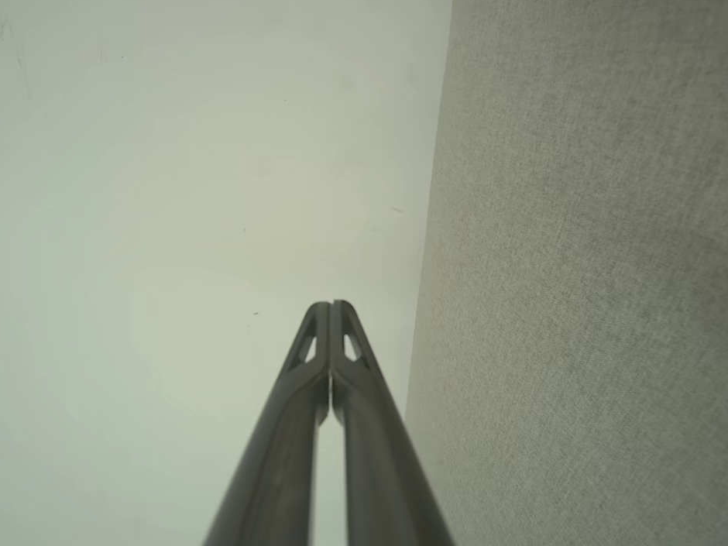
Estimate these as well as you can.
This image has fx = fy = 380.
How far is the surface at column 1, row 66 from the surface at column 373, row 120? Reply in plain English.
Looks like 351 mm.
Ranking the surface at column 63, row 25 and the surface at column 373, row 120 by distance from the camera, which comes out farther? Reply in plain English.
That's the surface at column 373, row 120.
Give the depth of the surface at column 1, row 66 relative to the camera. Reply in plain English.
Looks like 303 mm.
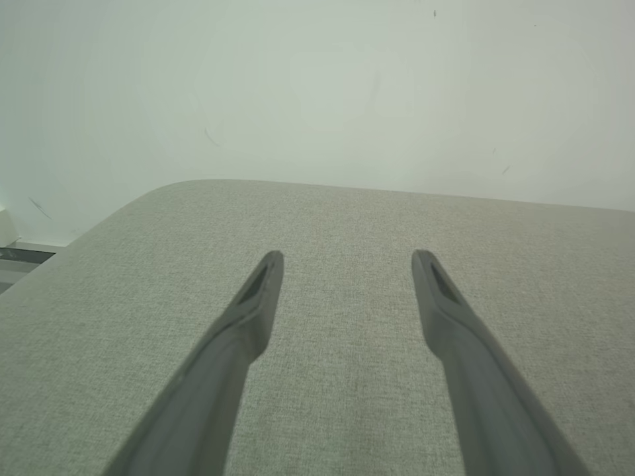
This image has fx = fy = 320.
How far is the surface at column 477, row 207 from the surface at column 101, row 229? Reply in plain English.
Looks like 471 mm.
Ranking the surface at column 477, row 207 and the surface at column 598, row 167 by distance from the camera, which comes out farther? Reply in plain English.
That's the surface at column 598, row 167.
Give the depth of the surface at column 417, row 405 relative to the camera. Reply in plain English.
Looks like 187 mm.
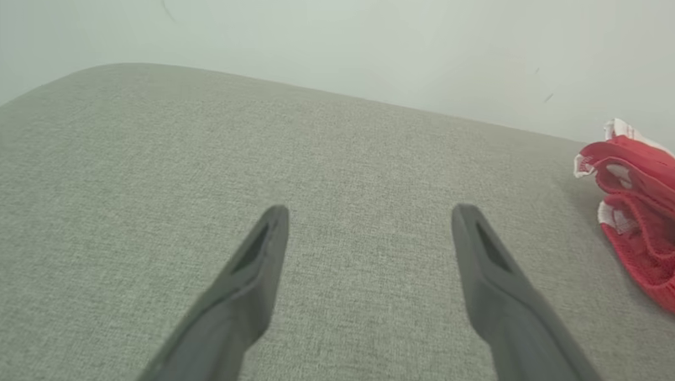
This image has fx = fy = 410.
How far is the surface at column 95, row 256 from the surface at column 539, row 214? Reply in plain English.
Looks like 291 mm.
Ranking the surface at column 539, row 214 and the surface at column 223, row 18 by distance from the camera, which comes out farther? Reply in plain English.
That's the surface at column 223, row 18.
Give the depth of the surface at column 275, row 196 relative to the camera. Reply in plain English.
Looks like 278 mm.
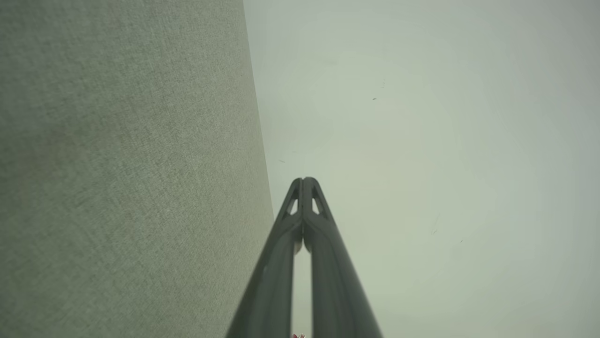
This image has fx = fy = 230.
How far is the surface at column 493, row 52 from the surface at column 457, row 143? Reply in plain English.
Looks like 149 mm.
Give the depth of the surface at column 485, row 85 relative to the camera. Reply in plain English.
Looks like 353 mm.
